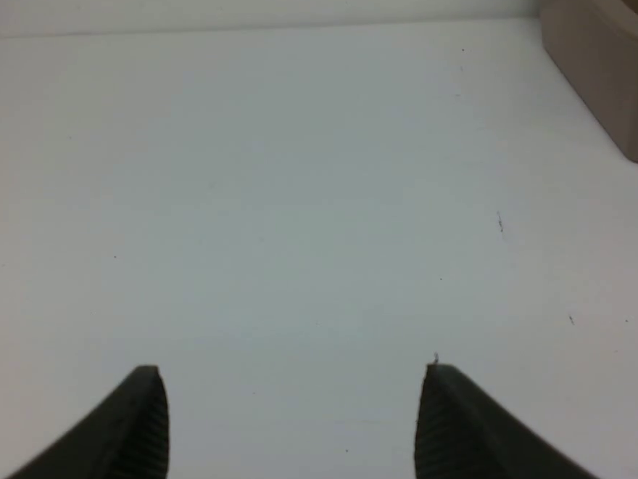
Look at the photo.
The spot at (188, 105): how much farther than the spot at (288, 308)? 5.7 inches
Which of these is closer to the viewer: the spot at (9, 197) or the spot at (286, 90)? the spot at (9, 197)
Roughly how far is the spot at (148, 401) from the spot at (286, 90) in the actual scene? 15.5 inches
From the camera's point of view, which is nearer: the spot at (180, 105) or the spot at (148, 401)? the spot at (148, 401)
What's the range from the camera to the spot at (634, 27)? 13.0 inches
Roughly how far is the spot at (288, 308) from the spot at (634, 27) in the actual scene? 8.5 inches
